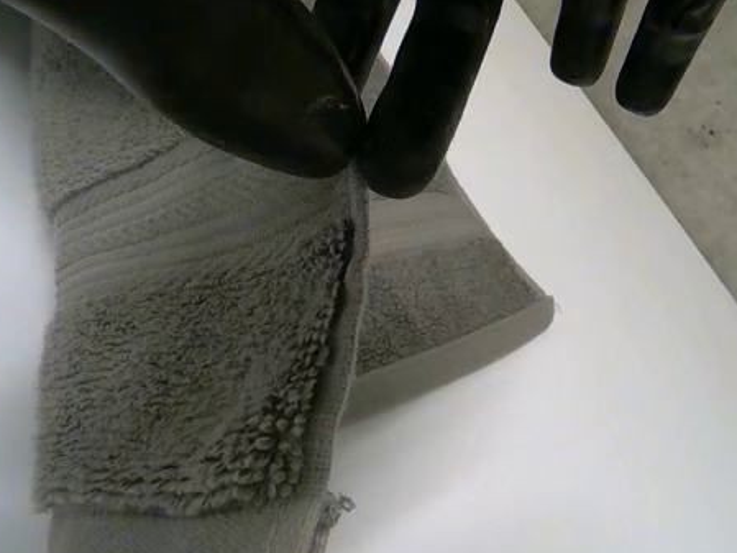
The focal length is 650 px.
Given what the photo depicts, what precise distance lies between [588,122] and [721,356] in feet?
0.879

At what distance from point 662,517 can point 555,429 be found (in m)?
0.089

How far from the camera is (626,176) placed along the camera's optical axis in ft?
2.101

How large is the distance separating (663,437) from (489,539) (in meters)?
0.190

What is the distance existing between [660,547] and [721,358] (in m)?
0.241

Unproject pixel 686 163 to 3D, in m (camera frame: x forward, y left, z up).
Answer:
(0.649, -0.328, 0.117)

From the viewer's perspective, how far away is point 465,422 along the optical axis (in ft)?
1.096

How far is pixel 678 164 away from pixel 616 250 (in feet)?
0.607

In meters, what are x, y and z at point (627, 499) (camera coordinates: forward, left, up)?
(0.376, -0.151, -0.130)

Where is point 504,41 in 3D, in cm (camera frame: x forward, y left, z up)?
(64.9, -14.0, 24.1)

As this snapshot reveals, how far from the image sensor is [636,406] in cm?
43.7

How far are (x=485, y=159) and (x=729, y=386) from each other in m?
0.282

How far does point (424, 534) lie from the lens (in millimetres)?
290

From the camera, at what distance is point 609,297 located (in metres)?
0.493

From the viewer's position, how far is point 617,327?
47.7 centimetres

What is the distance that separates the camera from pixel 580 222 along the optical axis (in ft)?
1.726

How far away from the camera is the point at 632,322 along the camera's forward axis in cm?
49.5

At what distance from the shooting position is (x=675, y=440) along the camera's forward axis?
440 millimetres
